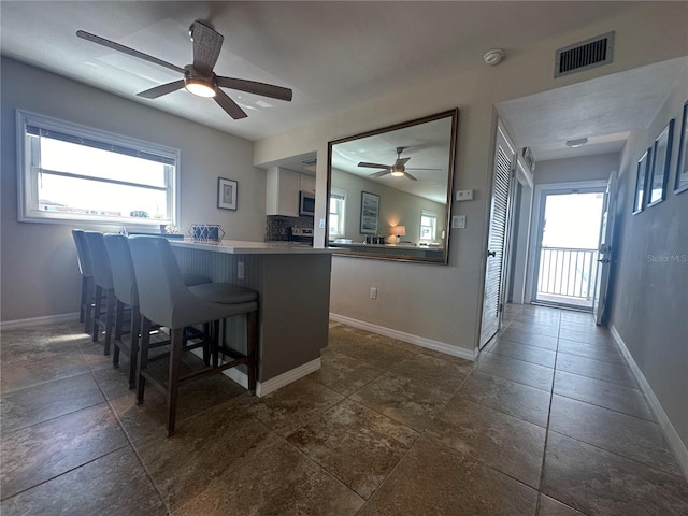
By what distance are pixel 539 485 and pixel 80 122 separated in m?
4.69

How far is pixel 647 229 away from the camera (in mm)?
2244

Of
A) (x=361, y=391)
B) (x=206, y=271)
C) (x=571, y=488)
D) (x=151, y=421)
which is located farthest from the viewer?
(x=206, y=271)

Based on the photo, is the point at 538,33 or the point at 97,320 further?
the point at 97,320

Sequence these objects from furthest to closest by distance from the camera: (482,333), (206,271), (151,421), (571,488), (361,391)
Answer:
(482,333) → (206,271) → (361,391) → (151,421) → (571,488)

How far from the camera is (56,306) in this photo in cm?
293

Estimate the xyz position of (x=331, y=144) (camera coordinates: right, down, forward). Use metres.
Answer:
(-0.15, -1.38, 3.33)

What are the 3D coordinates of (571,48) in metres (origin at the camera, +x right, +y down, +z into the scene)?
(1.57, -1.44, 1.89)

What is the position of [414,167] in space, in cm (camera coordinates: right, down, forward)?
(72, -92, 279)

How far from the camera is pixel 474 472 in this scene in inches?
47.6

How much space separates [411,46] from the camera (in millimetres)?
2100

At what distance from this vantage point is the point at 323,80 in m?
2.61

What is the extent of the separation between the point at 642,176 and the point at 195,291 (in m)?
3.96

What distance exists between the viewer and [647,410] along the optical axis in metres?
1.72

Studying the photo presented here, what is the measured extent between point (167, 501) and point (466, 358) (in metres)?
2.23

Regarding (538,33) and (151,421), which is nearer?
(151,421)

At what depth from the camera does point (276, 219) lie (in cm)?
481

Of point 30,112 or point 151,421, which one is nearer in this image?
point 151,421

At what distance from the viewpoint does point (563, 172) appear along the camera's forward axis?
4.52 metres

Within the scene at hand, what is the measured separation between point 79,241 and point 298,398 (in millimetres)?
2600

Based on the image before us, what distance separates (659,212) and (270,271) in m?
2.79

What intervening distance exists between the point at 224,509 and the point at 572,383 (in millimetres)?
2385

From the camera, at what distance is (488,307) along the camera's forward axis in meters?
2.77
